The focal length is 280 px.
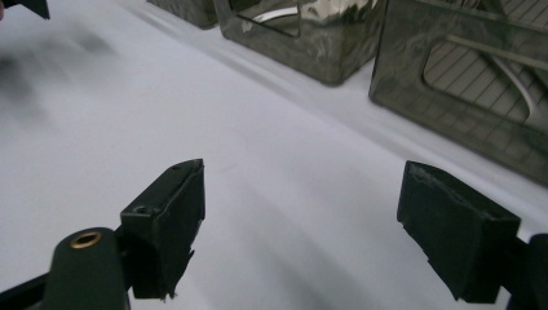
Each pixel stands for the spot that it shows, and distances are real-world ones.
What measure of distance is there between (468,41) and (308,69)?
108 mm

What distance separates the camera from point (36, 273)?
5.93 inches

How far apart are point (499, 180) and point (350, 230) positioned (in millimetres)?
87

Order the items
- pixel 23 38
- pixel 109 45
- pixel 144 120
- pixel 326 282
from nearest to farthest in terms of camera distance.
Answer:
pixel 326 282 → pixel 144 120 → pixel 109 45 → pixel 23 38

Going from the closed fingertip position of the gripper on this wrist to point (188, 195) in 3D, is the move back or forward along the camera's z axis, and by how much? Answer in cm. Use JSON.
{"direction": "back", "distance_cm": 3.4}

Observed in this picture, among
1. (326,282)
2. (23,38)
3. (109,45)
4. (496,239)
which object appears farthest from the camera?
(23,38)

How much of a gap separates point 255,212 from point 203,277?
4.2cm

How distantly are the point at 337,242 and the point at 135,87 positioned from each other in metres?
0.218

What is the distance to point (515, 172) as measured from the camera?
153 mm

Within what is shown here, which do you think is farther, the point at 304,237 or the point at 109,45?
the point at 109,45

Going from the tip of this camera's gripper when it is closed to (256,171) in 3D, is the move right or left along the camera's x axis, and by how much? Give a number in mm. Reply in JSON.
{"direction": "left", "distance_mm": 20}

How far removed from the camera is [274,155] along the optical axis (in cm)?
18.3

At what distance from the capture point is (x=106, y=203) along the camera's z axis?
0.576 ft

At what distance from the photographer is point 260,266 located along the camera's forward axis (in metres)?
0.140

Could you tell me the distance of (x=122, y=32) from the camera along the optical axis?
0.321 metres

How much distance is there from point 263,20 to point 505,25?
20.8 cm

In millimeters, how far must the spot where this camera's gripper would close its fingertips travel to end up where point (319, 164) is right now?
64

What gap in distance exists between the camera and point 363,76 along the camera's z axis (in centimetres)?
22.2

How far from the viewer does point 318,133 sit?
19.0 centimetres

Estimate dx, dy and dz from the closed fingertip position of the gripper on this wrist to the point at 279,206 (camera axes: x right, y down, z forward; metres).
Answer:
(-0.005, 0.022, 0.047)

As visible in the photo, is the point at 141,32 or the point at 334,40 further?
the point at 141,32

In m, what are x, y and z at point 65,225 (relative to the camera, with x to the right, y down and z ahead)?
(-0.126, 0.043, 0.169)

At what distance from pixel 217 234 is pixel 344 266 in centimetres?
6.8

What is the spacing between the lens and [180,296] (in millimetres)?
136

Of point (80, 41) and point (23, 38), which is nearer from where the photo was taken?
point (80, 41)

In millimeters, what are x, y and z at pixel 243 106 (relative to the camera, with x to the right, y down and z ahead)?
(-23, -37, 216)

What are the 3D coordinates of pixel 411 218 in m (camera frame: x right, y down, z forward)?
(0.045, 0.021, 0.091)
